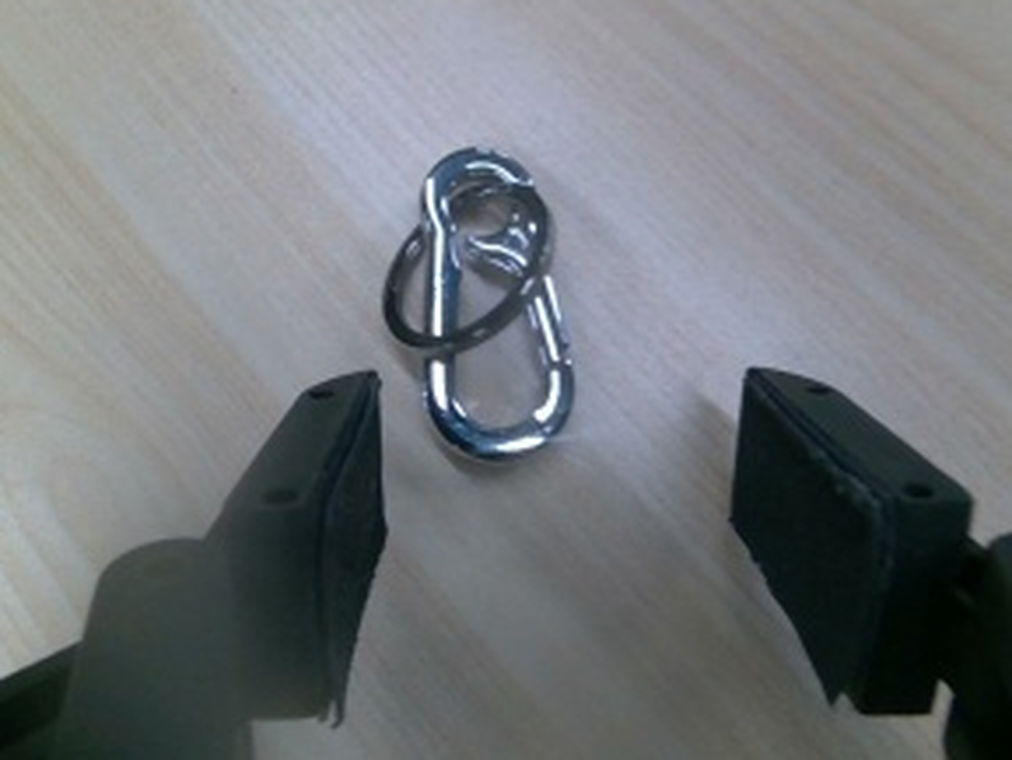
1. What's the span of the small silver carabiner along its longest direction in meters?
0.047 m
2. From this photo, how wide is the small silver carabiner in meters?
0.027 m
